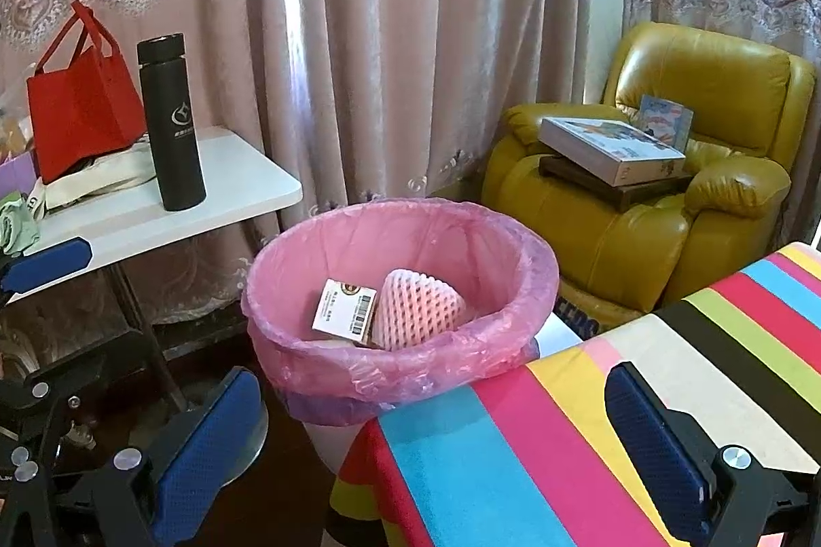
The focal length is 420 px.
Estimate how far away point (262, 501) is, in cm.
80.2
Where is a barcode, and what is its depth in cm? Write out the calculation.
Location: (358, 314)
Opposite edges: (355, 336), (367, 294)
Size in pixels = sqrt((367 - 355)**2 + (336 - 294)**2) = 44 px
Physical size ~ 4.0 cm
Distance = focal length * physical size / size in pixels = 420 * 4.0 / 44 = 38.2 cm
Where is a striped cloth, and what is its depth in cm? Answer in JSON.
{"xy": [737, 417], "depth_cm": 22.0}
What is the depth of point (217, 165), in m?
0.667
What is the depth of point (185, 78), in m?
0.431
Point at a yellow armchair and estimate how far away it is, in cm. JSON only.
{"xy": [644, 241], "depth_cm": 92.3}
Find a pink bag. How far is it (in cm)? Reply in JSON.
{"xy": [404, 363], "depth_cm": 24.4}
